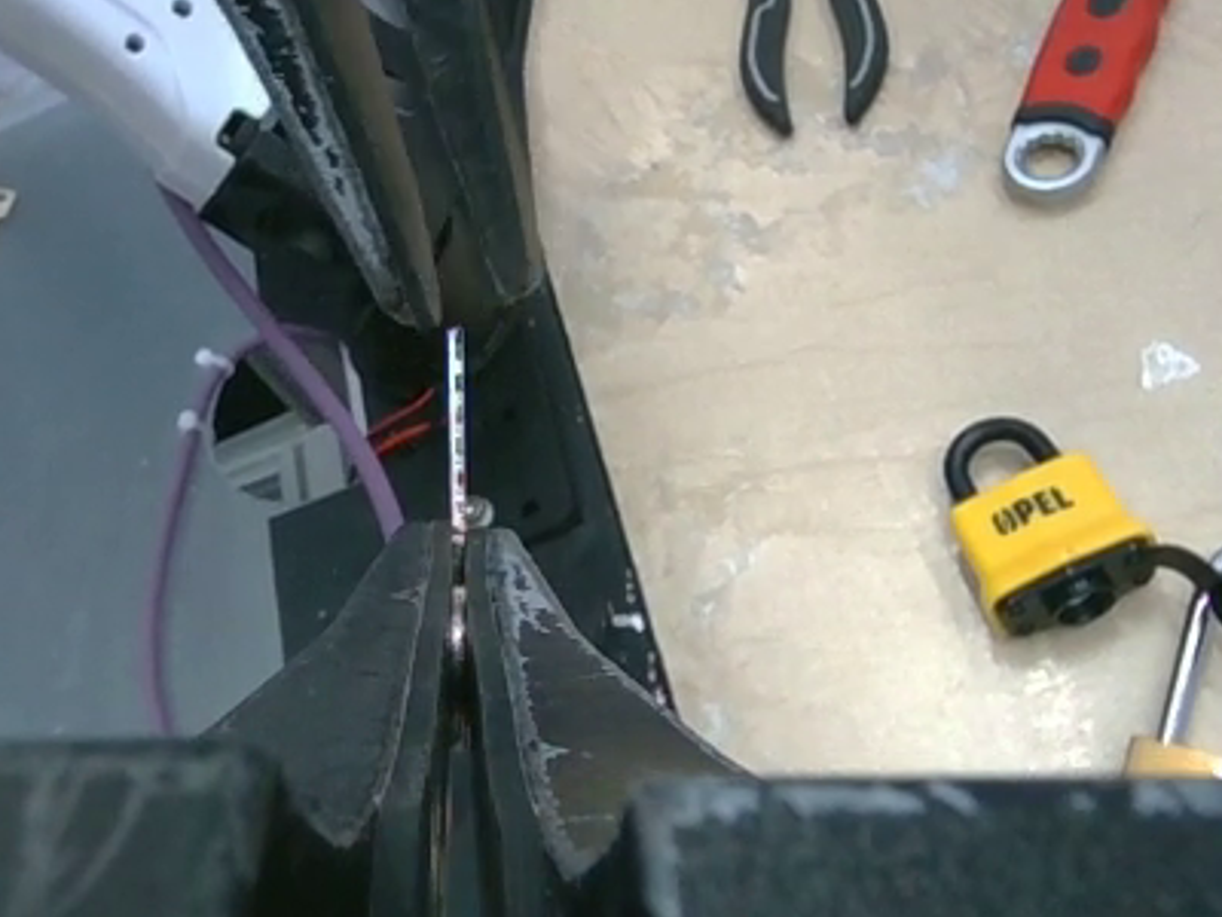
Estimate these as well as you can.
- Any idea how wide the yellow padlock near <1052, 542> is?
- Around 1.7 inches.
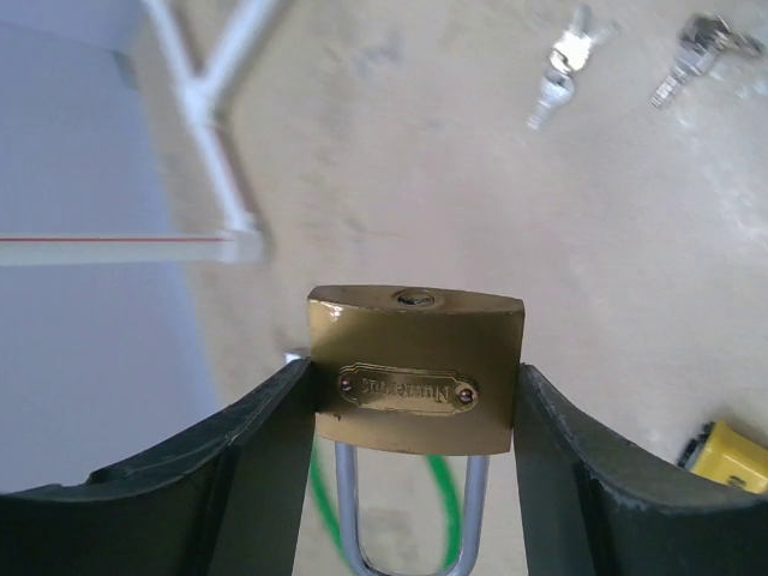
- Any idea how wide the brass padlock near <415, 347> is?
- Around 2.1 inches.
